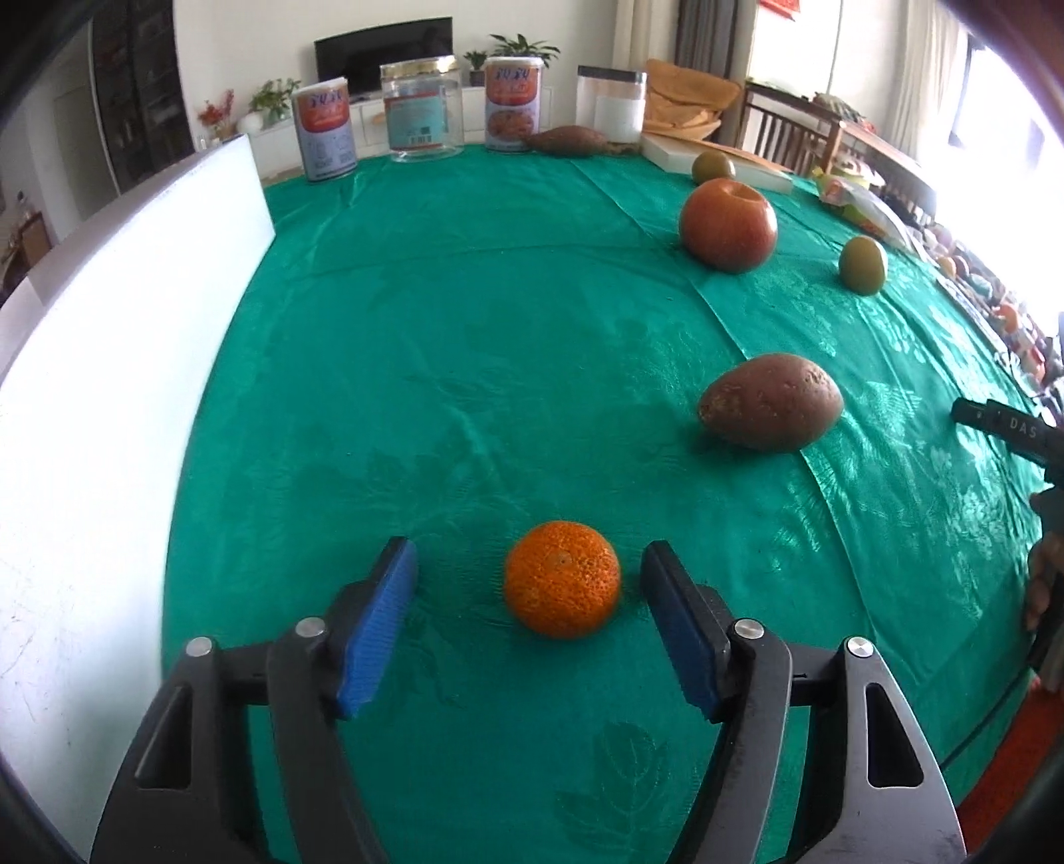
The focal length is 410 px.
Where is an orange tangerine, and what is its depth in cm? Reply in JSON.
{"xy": [562, 579], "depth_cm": 9.7}
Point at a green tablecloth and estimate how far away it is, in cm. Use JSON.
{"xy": [466, 333], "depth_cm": 18.4}
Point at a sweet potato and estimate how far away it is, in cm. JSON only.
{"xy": [567, 141], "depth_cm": 35.8}
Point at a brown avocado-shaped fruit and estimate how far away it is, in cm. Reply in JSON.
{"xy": [772, 401], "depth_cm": 12.4}
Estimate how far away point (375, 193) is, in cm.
30.6
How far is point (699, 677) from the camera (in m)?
0.067
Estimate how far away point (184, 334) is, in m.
0.144
